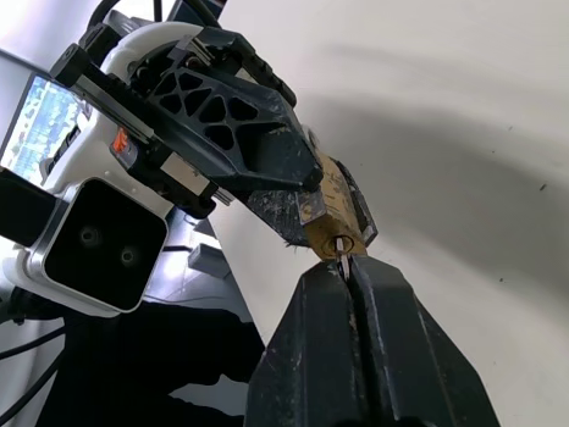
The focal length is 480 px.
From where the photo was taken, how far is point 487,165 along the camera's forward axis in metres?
0.201

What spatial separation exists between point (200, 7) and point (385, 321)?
171mm

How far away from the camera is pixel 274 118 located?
117 millimetres

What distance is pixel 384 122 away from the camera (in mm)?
269

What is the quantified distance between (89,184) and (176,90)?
0.057 meters

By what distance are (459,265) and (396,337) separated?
140 millimetres

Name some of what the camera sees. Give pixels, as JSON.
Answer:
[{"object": "key", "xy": [342, 249]}]

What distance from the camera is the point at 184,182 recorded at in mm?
175

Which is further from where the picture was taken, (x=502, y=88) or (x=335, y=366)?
(x=502, y=88)

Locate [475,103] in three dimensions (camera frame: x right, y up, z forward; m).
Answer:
(0.087, 0.050, 0.219)

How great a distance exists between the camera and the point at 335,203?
10.9cm

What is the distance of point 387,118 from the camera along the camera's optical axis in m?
0.268

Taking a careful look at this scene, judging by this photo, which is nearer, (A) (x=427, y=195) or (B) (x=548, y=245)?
(B) (x=548, y=245)

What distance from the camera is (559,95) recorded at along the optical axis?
185 millimetres

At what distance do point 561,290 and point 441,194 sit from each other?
0.072m

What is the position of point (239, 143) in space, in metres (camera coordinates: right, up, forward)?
(-0.011, 0.017, 0.120)

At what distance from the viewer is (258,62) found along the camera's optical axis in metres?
0.168

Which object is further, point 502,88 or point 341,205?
point 502,88
